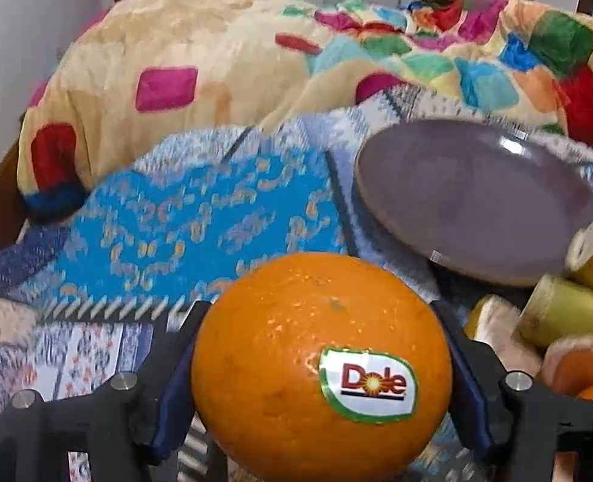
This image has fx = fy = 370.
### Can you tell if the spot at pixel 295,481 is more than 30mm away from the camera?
Yes.

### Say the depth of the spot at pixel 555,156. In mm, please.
263mm.

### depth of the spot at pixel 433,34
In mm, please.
860mm.

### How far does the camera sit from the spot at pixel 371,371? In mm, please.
70mm.

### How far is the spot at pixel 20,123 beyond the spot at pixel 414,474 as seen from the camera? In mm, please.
1102mm.

